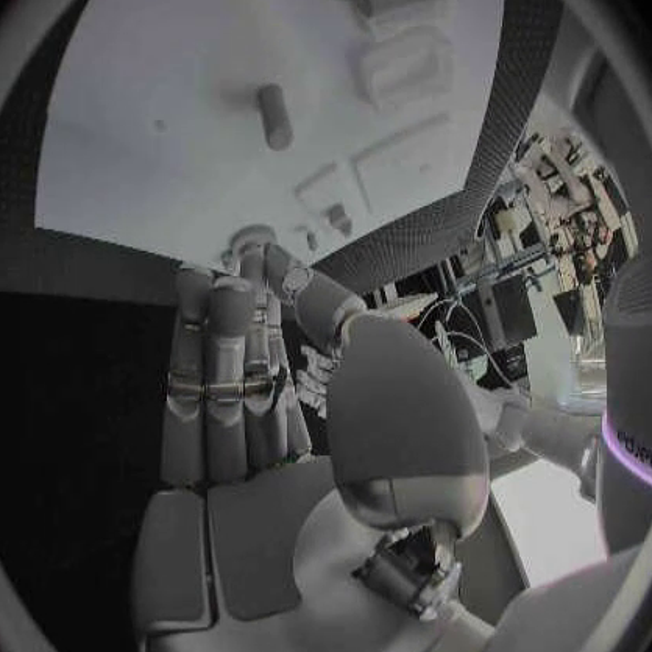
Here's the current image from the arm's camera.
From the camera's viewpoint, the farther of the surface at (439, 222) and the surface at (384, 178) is the surface at (439, 222).
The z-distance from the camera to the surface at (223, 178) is 16.2cm.
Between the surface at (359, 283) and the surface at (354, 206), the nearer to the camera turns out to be the surface at (354, 206).
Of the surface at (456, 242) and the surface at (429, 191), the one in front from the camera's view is the surface at (429, 191).
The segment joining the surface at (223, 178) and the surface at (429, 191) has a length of 28.7cm.
